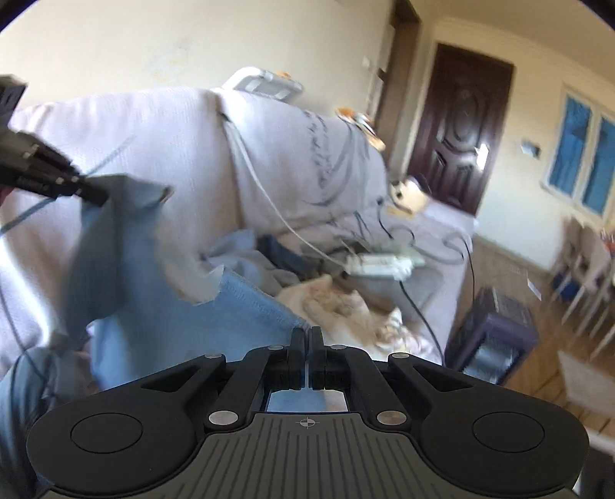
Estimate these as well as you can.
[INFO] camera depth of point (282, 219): 0.94 m
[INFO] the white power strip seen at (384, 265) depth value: 0.72 m
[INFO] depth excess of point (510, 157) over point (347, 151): 1.19 m
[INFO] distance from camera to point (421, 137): 3.14 m
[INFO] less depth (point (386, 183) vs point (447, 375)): Point (447, 375)
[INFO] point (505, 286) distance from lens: 2.07 m
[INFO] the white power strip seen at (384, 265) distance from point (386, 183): 1.16 m
